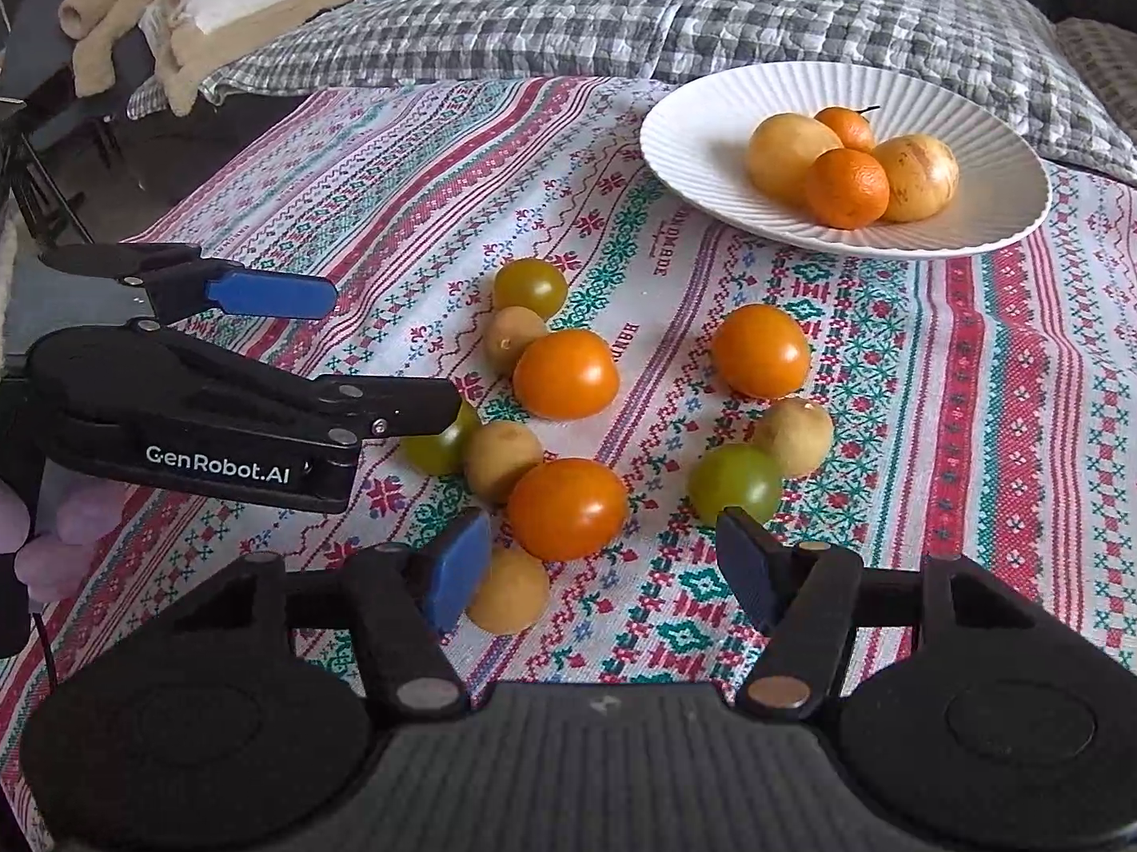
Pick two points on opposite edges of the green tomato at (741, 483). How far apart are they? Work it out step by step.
Real size ≈ 2.8 cm
Edges: (687, 485), (781, 482)
Size in pixels = √((781 - 687)² + (485 - 482)²) = 94 px
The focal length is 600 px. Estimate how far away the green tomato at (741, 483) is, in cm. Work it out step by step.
Depth = focal length × real size / size in pixels = 600 × 2.8 / 94 = 17.9 cm
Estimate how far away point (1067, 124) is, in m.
0.265
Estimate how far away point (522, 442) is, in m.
0.189
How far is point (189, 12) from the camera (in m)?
0.759
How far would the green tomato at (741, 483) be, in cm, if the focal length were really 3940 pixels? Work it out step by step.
Depth = focal length × real size / size in pixels = 3940 × 2.8 / 94 = 117.4 cm
